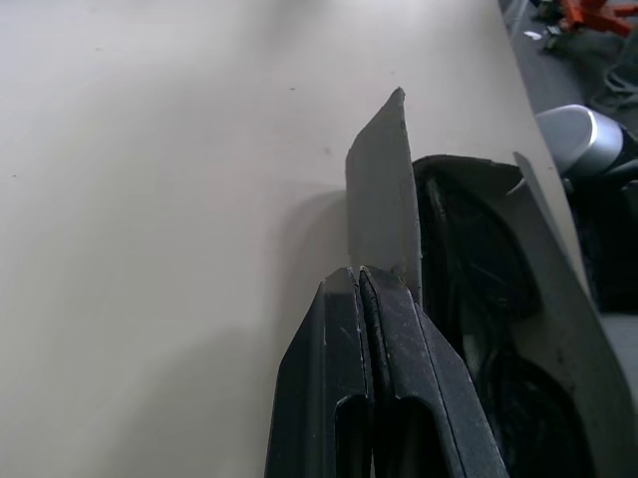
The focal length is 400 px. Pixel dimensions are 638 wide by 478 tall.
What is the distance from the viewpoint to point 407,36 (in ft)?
0.779

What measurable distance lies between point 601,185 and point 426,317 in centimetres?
36.6

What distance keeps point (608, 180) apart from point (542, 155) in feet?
0.627

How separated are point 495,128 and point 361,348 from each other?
18.7 centimetres

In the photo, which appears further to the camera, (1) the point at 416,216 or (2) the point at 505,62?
(2) the point at 505,62

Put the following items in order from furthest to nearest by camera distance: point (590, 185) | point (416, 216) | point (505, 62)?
point (590, 185) > point (505, 62) > point (416, 216)

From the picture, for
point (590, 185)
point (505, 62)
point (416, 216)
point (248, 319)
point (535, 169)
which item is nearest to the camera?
point (416, 216)

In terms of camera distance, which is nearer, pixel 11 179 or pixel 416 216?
pixel 416 216

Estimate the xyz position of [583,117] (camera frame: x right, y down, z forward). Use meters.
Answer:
(0.259, -0.123, 0.379)

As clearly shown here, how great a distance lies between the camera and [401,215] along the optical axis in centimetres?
10.1

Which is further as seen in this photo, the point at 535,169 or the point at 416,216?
the point at 535,169

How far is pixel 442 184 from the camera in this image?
0.457 feet

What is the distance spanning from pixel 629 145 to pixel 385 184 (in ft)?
1.233

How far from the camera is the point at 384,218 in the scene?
109 mm

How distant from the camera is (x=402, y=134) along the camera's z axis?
107mm

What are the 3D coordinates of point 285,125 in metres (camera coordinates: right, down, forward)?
(-0.016, -0.054, 0.181)

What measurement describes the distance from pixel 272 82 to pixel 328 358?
168 mm

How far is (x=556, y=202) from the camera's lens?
18.8cm

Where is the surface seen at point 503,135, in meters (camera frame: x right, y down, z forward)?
(0.099, -0.057, 0.208)

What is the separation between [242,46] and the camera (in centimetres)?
20.7

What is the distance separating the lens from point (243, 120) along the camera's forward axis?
0.588 ft

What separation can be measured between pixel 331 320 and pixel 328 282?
1.4 cm

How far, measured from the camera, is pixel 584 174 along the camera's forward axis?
36.9 cm
